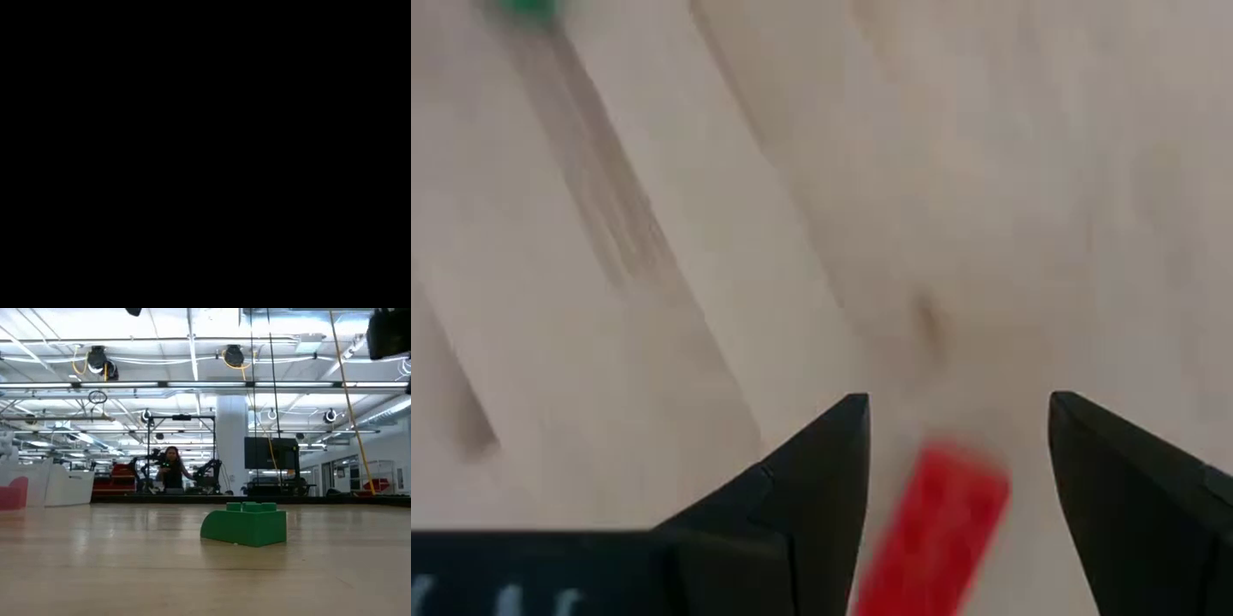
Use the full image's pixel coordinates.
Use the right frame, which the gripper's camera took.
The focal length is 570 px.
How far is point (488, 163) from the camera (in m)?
0.202
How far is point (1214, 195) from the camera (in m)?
0.180
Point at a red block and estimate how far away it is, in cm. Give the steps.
Location: (932, 534)
Opposite edges: (889, 527), (979, 567)
Size in pixels = √((979 − 889)² + (567 − 527)²) = 98 px
Actual size ≈ 3.2 cm
Distance = focal length × actual size ÷ size in pixels = 570 × 3.2 ÷ 98 = 18.6 cm
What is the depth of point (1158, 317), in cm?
18.3
